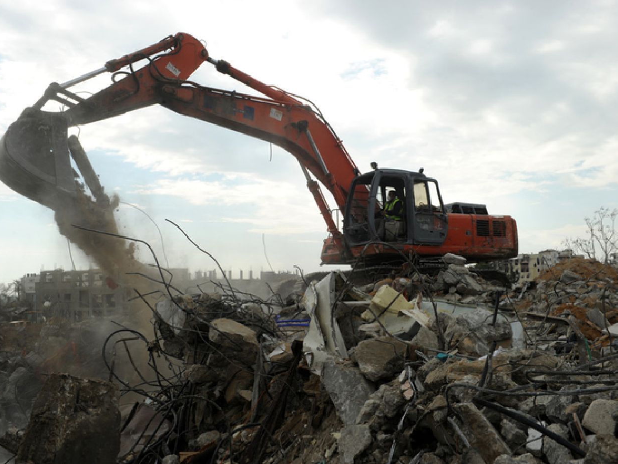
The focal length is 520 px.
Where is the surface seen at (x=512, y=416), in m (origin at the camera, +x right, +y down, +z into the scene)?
(1.07, 0.97, 2.73)

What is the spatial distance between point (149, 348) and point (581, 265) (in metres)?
8.53

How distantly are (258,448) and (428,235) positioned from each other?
5679 millimetres

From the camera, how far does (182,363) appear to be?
21.3ft

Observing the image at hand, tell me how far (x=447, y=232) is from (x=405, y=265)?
1.18 metres

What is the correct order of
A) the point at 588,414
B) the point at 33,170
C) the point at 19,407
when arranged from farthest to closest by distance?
the point at 19,407, the point at 33,170, the point at 588,414

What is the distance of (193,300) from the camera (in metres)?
5.84

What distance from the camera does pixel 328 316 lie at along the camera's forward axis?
449 centimetres

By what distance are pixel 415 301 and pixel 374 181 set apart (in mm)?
3477

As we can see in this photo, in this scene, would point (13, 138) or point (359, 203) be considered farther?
point (359, 203)

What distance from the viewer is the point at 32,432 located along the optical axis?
3.86m

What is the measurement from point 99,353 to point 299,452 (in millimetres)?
6755

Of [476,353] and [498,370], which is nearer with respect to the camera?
[498,370]

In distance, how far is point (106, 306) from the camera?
47.8 feet

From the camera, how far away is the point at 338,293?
4.70m

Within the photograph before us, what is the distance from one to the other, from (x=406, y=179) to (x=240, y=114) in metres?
3.20

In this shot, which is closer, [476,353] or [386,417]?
[386,417]

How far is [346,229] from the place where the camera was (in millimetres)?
9099

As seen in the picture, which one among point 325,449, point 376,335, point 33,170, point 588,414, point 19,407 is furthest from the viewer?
point 19,407

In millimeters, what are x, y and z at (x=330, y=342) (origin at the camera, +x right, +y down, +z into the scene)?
(181, 928, 4367)

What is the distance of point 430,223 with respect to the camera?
888 cm

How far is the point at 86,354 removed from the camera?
9405 mm

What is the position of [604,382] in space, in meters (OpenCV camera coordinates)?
(1.50, 0.76, 2.64)
